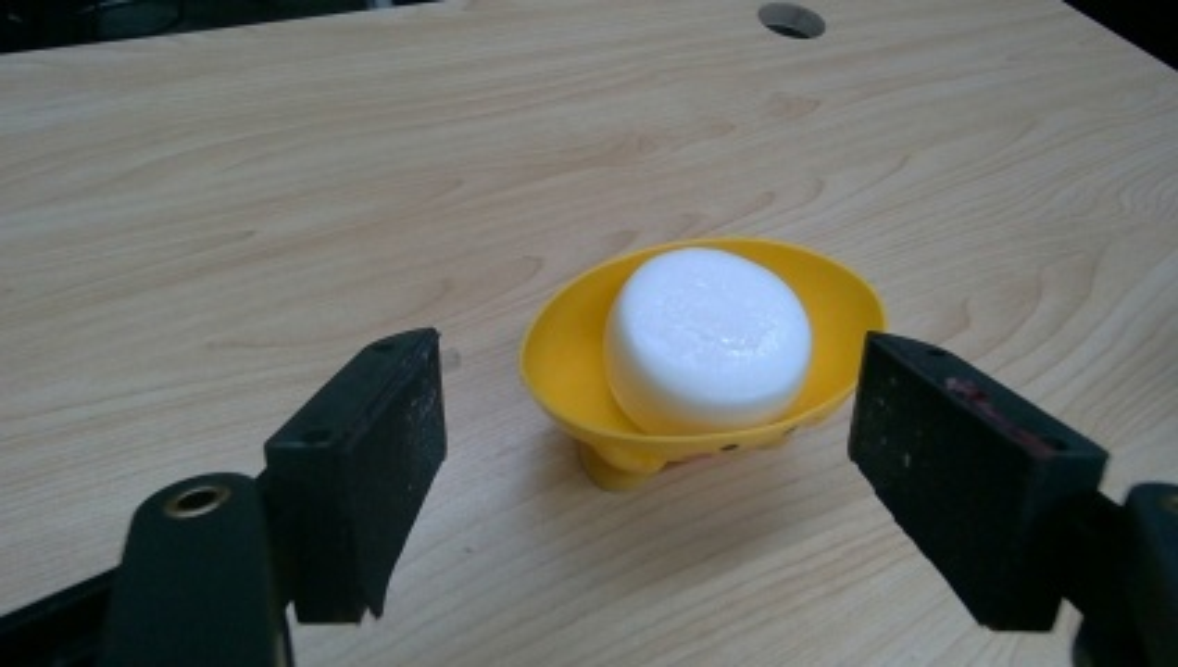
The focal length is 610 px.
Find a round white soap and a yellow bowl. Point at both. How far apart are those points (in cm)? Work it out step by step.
Round white soap: at (709, 326), depth: about 18.7 cm
Yellow bowl: at (626, 454), depth: about 18.3 cm
Offset in the image plane: about 4.7 cm
Depth offset = 18.7 - 18.3 = 0.4 cm
Distance = sqrt(offset in the image plane^2 + depth offset^2) = sqrt(4.7^2 + 0.4^2) = 4.7 cm
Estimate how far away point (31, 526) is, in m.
0.195
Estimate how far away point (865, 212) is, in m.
0.319
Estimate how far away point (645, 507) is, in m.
0.218
